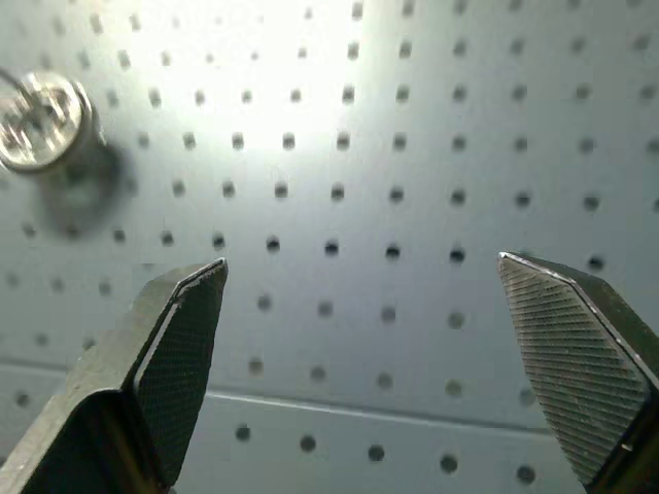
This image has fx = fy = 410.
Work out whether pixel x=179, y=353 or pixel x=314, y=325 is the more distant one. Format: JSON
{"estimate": "pixel x=314, y=325"}
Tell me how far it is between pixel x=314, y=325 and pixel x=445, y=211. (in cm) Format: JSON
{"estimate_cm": 6.6}
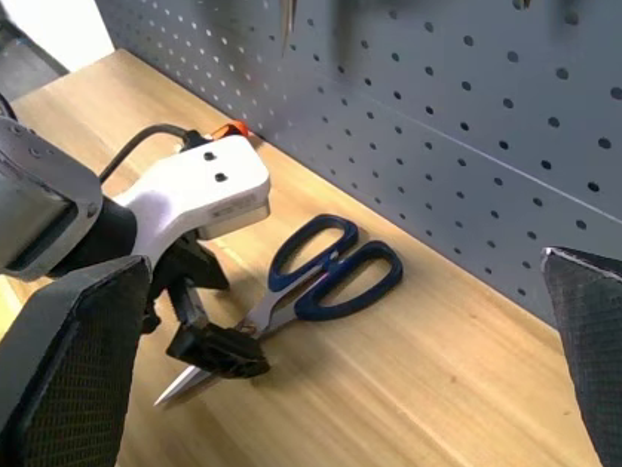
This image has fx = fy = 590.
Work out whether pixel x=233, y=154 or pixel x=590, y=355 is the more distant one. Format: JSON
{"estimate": "pixel x=233, y=154"}
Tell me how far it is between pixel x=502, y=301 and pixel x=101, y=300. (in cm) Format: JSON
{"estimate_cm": 31.6}
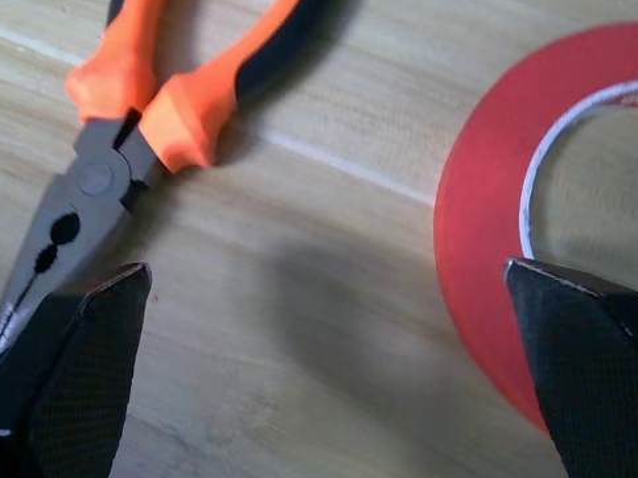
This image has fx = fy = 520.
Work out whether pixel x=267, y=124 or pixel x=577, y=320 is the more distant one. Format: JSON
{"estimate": "pixel x=267, y=124"}
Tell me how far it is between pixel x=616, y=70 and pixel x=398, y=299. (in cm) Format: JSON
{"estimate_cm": 8.4}
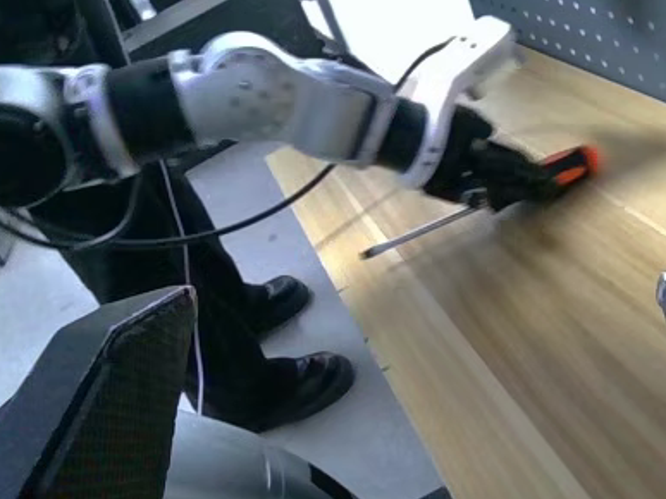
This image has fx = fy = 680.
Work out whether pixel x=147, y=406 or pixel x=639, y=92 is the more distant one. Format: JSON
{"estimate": "pixel x=639, y=92"}
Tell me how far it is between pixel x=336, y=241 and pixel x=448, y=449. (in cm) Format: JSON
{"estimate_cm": 24.3}
